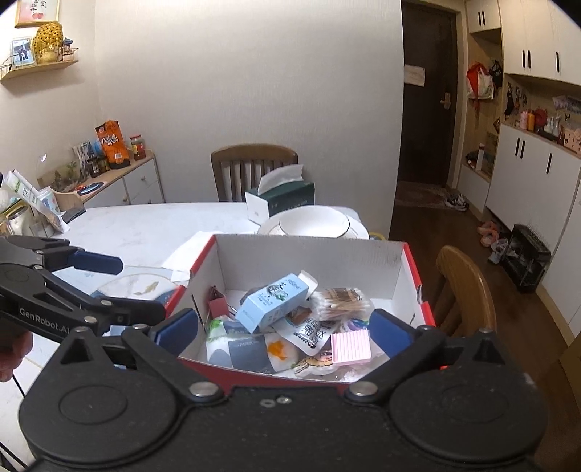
### Moving the pink ribbed block @ (349,348) toward the red-rimmed cardboard box @ (235,263): is that a move to the left or to the right in this view?
left

### Would you say the blue carton @ (267,305) is narrower than 1 inch?
No.

### The blue carton @ (267,305) remains still. In the picture, must the bowl @ (311,220) travel down or up to get to it?
down

### The pink ribbed block @ (349,348) remains still. In the picture, must the red-rimmed cardboard box @ (235,263) travel down or up to get to it?
down

### Okay, so there's the bowl @ (311,220). Is the blue carton @ (267,305) farther from the camera than that, or closer?
closer

